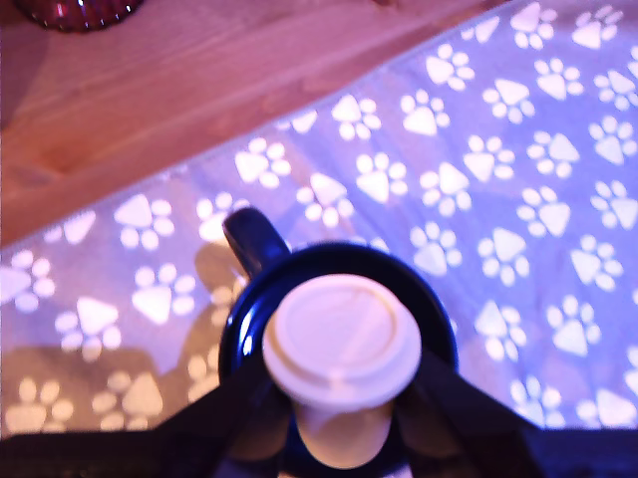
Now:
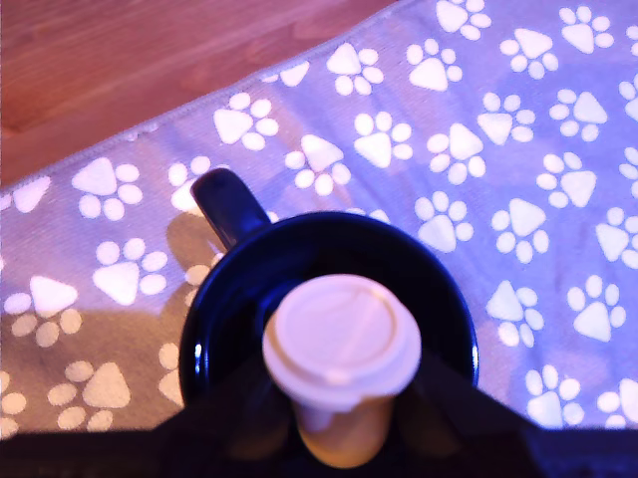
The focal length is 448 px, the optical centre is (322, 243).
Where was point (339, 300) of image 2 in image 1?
moved
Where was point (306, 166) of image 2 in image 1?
[314, 201]
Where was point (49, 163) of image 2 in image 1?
[94, 200]
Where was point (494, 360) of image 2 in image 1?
[483, 373]
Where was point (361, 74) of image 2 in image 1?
[361, 121]
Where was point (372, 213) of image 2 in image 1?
[372, 241]
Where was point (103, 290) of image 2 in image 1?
[140, 310]
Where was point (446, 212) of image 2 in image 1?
[437, 240]
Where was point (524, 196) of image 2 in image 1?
[506, 226]
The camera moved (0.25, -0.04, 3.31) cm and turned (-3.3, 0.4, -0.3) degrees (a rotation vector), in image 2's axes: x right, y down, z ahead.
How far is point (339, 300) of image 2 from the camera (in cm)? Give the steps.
Match in image 1: it moved, so can't triangulate
Depth ≈ 10.3 cm
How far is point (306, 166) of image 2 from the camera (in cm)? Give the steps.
Match in image 1: (314, 201)
Lens distortion: small
Without the rotation = (314, 201) rotated by (3.3, -0.4, 0.3) degrees = (311, 175)
Shift in y = 175 - 166 = 9 px, too small to triangulate
Depth ≈ 23.6 cm
